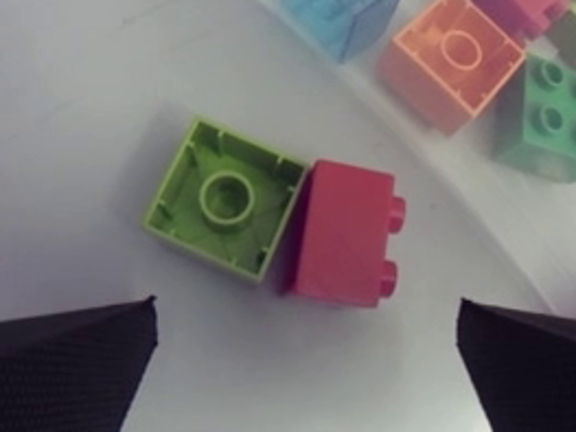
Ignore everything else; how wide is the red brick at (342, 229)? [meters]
0.020 metres.
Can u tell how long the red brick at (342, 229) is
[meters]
0.031 metres.
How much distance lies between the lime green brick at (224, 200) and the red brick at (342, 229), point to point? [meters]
0.032 metres.
